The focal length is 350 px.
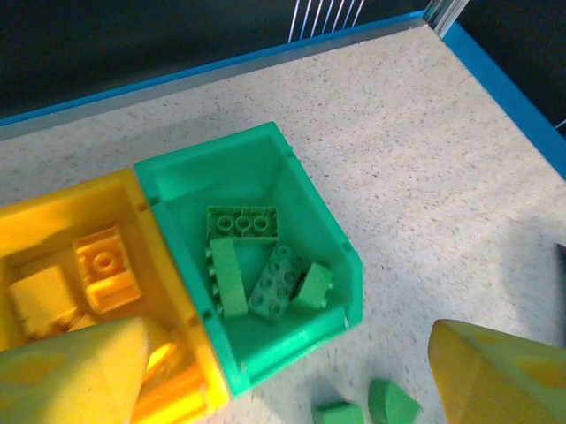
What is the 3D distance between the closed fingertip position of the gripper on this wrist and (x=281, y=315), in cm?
19.7

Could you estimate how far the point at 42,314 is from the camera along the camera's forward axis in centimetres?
24.1

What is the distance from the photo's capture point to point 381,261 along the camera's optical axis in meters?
0.347

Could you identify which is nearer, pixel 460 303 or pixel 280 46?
pixel 460 303

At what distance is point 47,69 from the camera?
324 mm

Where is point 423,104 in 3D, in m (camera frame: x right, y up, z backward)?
(0.185, 0.141, -0.451)

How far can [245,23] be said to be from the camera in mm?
396

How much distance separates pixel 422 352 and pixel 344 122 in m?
0.263

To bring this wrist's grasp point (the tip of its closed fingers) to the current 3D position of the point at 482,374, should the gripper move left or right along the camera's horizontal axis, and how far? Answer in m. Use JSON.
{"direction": "right", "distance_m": 0.039}

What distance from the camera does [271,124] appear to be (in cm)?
29.3

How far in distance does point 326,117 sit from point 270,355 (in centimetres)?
27.6

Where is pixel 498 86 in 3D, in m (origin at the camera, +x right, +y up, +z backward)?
(0.339, 0.198, -0.536)

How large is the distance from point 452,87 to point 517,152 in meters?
0.124

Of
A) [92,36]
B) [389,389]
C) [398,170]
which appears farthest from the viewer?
[398,170]

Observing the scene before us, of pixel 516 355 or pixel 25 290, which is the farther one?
pixel 25 290

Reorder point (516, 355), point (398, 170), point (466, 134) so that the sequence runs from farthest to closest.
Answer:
point (466, 134) → point (398, 170) → point (516, 355)

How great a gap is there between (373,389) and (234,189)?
0.218m

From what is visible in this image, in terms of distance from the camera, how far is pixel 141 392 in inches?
9.41

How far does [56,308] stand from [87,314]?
0.069 feet

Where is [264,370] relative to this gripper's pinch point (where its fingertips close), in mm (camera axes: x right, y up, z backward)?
(-15, -83, -160)

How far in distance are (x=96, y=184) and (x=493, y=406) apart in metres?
0.253

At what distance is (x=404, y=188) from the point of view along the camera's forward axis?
39.0 cm

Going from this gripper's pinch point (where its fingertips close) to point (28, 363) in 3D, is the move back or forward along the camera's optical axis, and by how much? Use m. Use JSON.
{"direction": "back", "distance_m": 0.023}

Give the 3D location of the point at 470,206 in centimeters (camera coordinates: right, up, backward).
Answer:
(21.9, 0.6, -39.8)

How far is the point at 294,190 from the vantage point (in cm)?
28.8

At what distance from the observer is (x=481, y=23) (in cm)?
52.9

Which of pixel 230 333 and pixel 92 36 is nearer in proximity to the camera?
pixel 230 333
